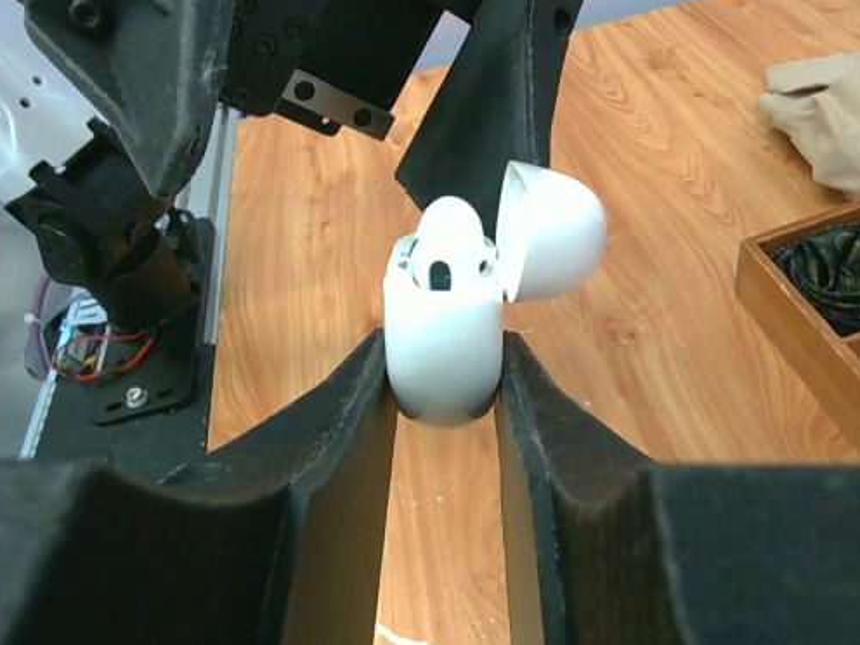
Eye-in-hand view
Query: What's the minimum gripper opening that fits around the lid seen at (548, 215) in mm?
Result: 19 mm.
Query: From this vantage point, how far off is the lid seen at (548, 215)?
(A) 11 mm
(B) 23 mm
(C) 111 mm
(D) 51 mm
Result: C
